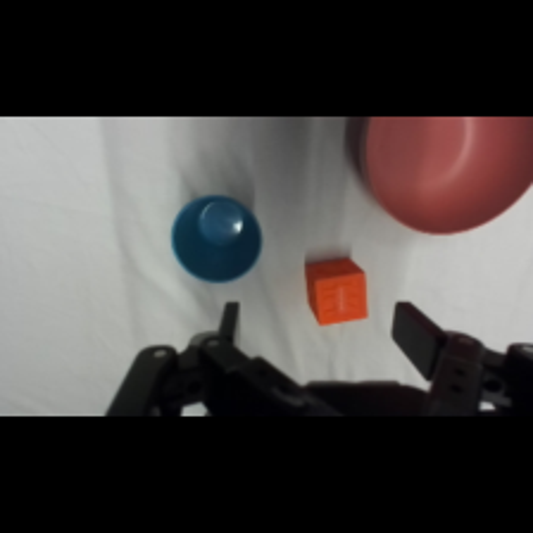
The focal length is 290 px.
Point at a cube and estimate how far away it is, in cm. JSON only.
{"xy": [336, 291], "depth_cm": 30.6}
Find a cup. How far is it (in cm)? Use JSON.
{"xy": [217, 239], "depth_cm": 32.6}
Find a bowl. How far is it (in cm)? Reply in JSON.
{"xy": [434, 172], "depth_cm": 31.8}
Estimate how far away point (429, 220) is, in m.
0.300
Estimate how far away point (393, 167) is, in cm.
31.3
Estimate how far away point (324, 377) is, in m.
0.403
